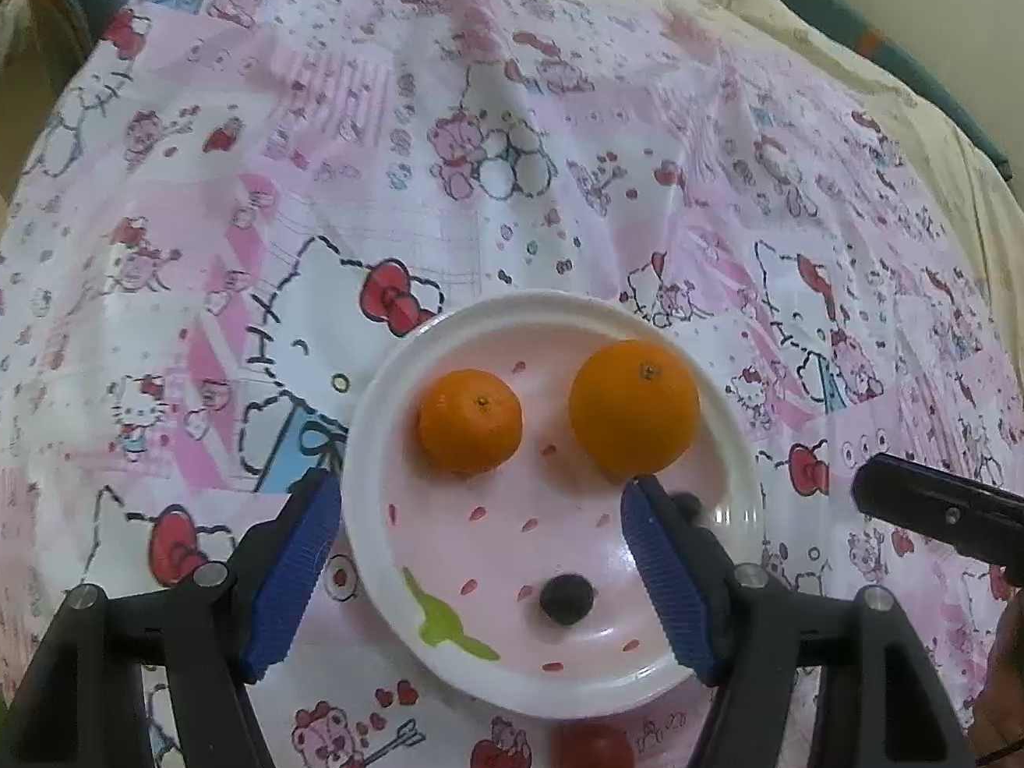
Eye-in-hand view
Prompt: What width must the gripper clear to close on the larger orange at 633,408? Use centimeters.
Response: 6.0 centimeters

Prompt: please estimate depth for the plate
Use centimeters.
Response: Somewhere near 18.9 centimeters.

